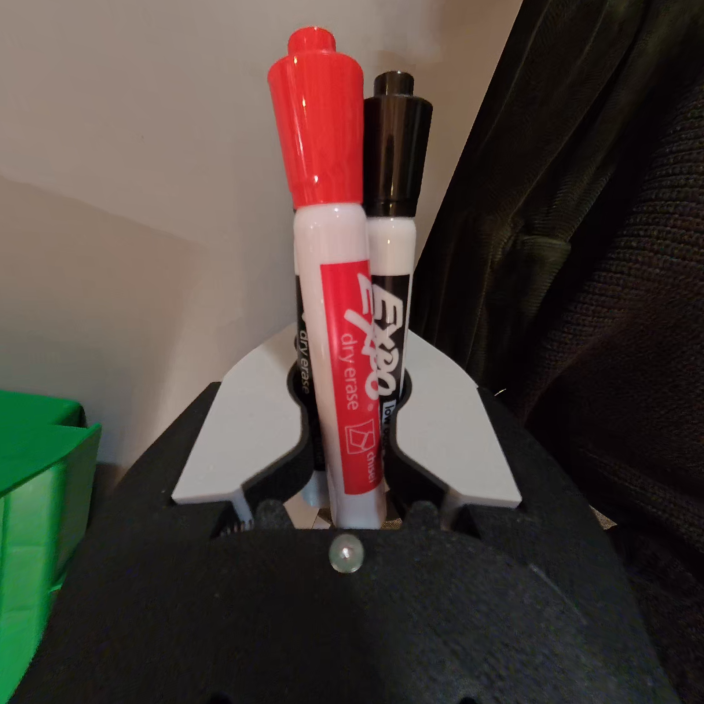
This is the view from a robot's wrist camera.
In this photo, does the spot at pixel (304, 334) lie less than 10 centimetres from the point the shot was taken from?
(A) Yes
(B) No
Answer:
(A)
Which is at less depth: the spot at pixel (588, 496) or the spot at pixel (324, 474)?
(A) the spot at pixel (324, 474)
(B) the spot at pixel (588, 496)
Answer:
(A)
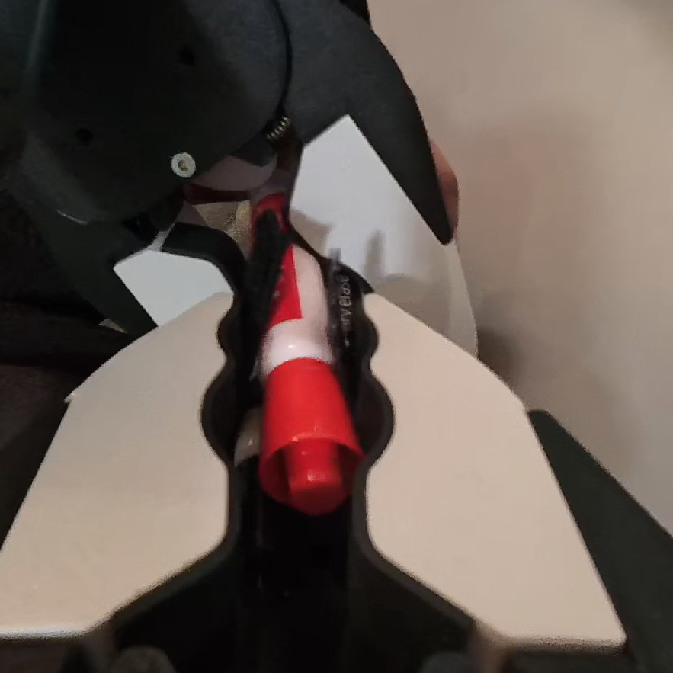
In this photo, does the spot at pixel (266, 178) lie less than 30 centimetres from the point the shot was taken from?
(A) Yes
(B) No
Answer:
(A)
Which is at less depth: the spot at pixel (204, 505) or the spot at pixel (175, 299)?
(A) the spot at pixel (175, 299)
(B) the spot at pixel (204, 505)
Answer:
(B)
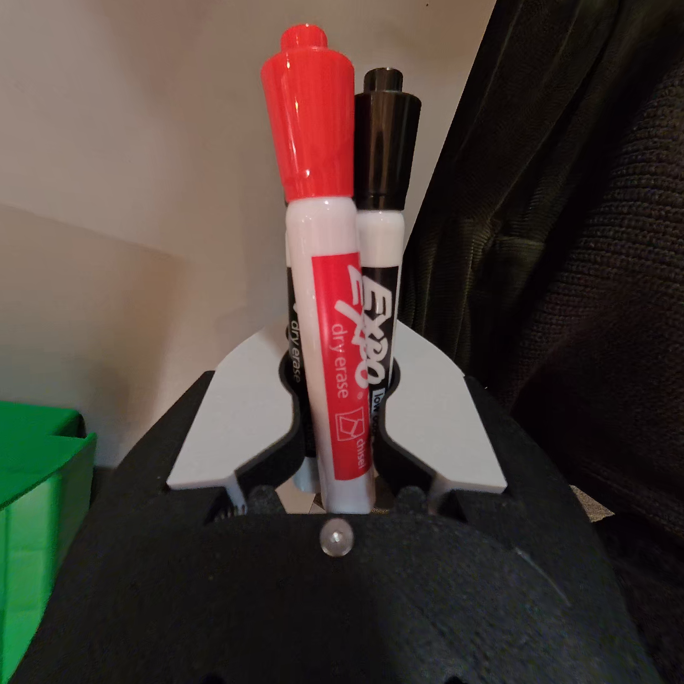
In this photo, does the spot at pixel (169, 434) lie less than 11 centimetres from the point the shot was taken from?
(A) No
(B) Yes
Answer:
(B)
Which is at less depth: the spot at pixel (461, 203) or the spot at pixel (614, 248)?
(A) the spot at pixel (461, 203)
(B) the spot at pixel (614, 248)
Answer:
(B)
